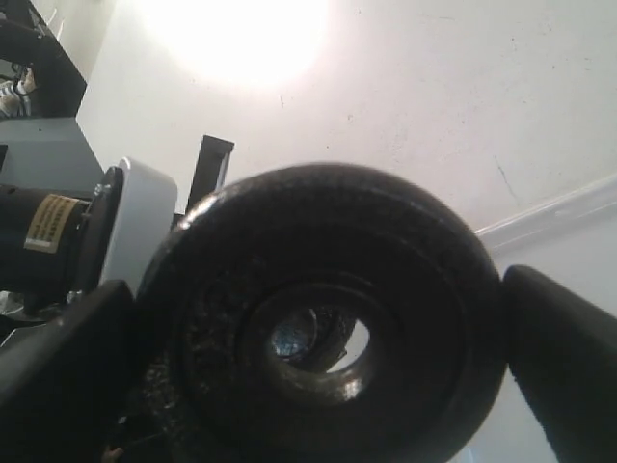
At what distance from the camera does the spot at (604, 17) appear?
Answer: Around 33.7 centimeters.
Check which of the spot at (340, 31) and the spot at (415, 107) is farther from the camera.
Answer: The spot at (340, 31).
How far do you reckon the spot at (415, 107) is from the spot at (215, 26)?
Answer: Around 40.1 centimeters.
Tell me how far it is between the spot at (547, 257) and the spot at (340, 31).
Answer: Around 31.6 centimeters.
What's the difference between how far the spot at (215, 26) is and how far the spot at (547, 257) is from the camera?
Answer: Around 37.4 centimeters.
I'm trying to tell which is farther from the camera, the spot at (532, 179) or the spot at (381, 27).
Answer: The spot at (381, 27).
